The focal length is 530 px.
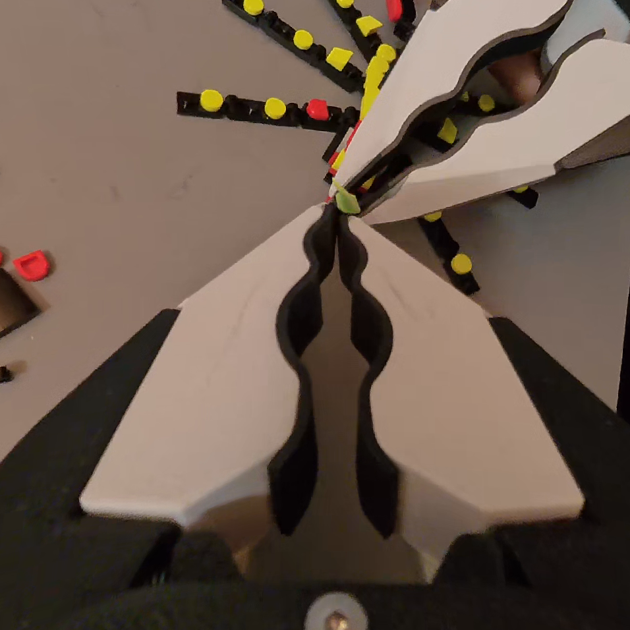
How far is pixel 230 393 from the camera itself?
0.082 metres

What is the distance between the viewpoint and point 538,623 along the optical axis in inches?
2.06

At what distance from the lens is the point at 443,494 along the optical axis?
0.222 ft

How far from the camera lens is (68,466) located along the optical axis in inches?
2.89

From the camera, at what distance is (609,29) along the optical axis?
0.157m

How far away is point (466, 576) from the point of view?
0.060m

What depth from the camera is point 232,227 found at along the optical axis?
185mm

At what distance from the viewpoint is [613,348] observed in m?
0.223
